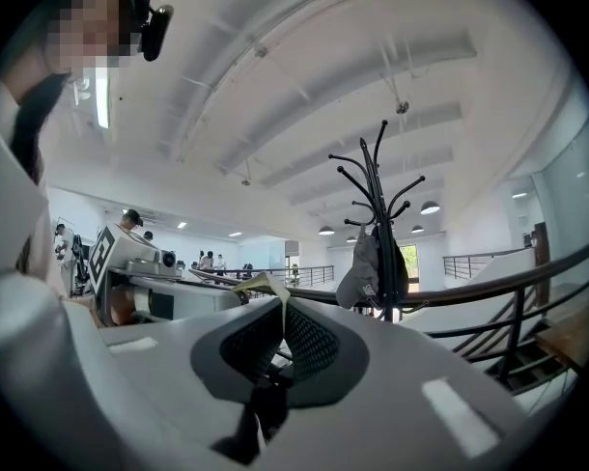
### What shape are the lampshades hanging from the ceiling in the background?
They are rounded domes.

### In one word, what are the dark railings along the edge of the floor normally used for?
Safety

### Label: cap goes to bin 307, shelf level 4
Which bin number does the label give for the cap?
Bin 307

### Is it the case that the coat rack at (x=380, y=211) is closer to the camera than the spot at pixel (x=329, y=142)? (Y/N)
Y

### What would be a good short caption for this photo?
A fisheye view of a bright white upper-floor room with railings and people in the background.

